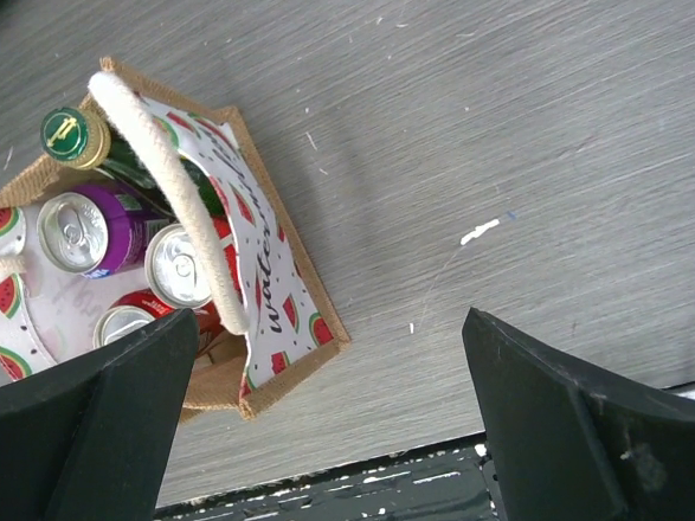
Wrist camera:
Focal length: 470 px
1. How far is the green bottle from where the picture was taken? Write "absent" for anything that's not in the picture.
20.6 centimetres.
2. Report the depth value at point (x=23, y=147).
44.0 centimetres.
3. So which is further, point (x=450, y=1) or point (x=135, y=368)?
Point (x=450, y=1).
